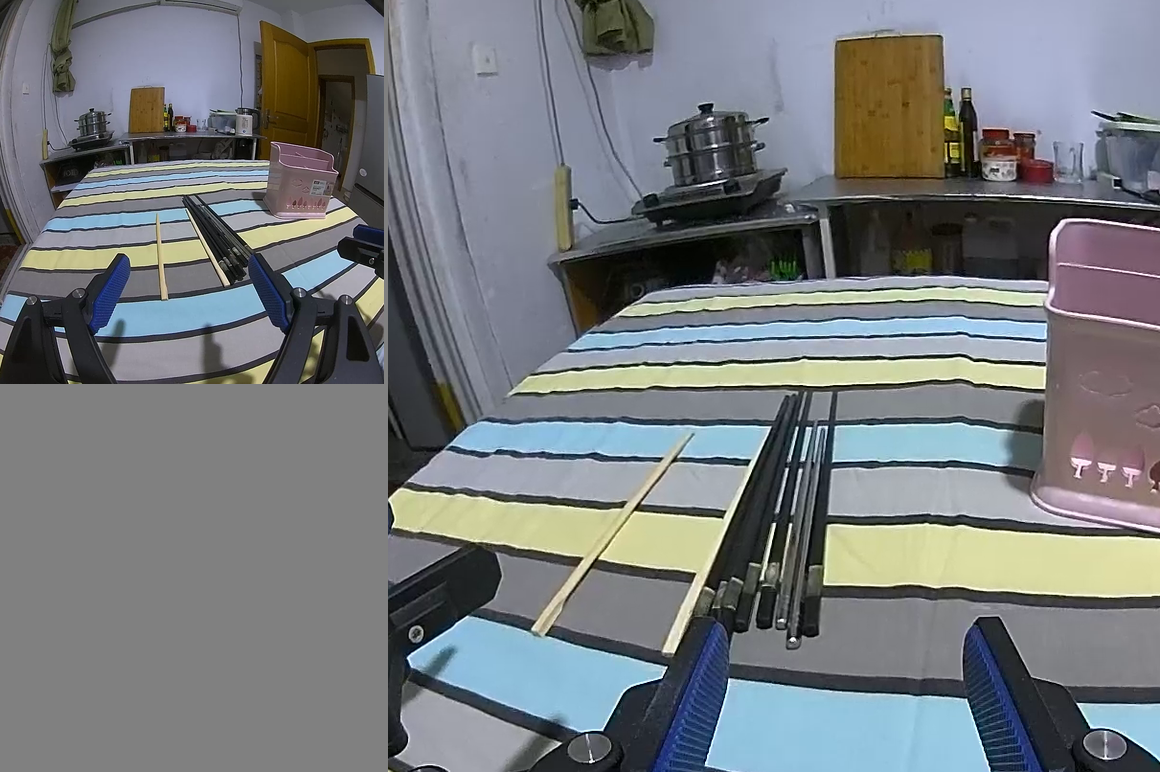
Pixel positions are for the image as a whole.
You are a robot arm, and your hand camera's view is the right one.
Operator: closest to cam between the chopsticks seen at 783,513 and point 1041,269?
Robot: the chopsticks seen at 783,513
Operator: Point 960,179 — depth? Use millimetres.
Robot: about 1459 millimetres
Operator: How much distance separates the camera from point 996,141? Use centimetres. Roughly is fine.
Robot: about 147 centimetres
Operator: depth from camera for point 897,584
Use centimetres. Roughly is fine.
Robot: about 25 centimetres
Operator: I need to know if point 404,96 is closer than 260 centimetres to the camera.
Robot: yep
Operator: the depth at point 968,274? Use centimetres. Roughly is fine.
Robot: about 156 centimetres
